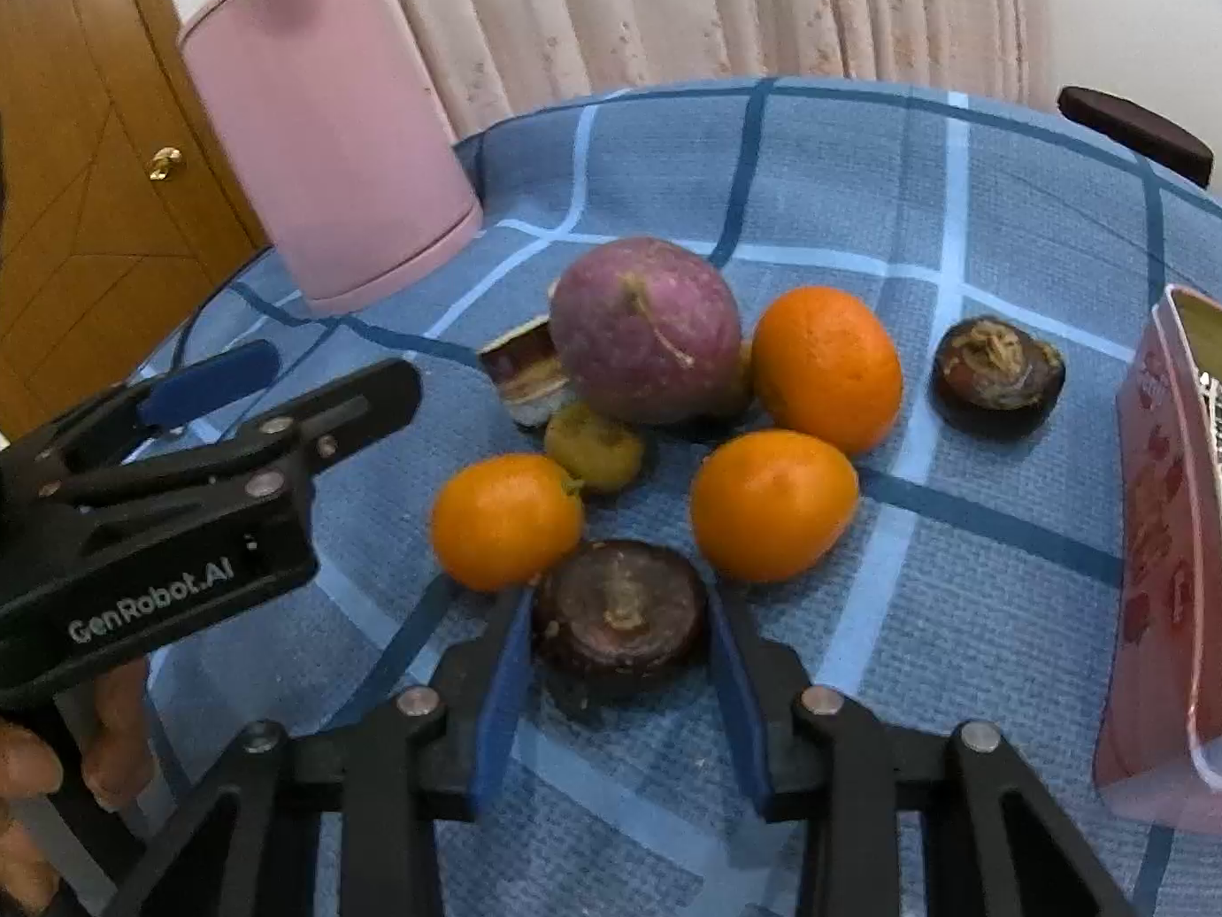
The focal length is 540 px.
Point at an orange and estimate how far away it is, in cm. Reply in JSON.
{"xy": [776, 494], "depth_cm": 10.9}
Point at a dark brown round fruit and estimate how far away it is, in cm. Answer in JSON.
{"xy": [997, 379], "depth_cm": 12.3}
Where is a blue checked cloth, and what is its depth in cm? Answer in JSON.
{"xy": [619, 874], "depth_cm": 8.9}
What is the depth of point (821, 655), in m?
0.112
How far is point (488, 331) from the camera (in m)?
0.230
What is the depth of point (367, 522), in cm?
17.2
